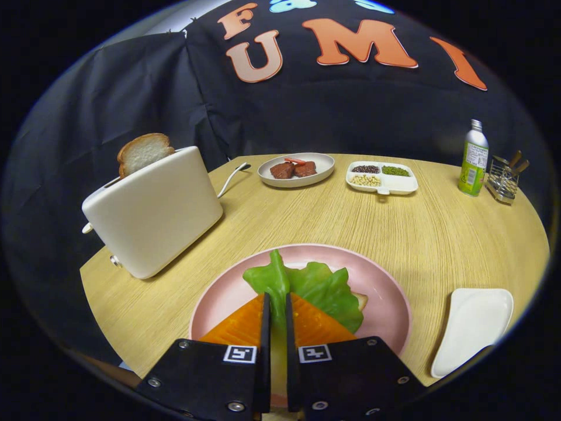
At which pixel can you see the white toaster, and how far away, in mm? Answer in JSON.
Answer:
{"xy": [156, 213], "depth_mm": 231}

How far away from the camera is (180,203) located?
0.265 m

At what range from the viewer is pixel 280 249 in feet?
0.693

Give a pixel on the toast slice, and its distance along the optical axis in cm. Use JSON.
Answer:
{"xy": [143, 152], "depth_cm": 21.1}

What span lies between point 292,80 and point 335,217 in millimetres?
667

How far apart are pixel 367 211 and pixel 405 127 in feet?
1.489

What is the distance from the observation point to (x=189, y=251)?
295mm

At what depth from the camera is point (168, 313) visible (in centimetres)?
18.3

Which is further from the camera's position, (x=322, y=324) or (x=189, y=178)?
(x=189, y=178)

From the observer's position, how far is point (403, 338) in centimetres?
9.1

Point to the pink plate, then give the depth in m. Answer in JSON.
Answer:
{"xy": [392, 304], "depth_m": 0.131}

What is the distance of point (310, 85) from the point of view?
56.9 cm

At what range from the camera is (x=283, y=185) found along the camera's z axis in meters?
0.415

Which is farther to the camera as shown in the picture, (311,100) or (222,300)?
(311,100)

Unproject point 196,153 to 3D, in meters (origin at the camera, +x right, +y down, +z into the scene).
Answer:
(-0.133, -0.105, 0.271)

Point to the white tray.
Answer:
(474,327)

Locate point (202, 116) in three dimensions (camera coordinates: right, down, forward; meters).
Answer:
(-0.426, -0.599, 0.877)

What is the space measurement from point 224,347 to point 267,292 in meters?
0.081

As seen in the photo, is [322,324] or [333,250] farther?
[333,250]

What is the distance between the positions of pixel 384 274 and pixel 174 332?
0.244 meters

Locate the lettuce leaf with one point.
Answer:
(322,286)

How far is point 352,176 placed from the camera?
39.6 cm
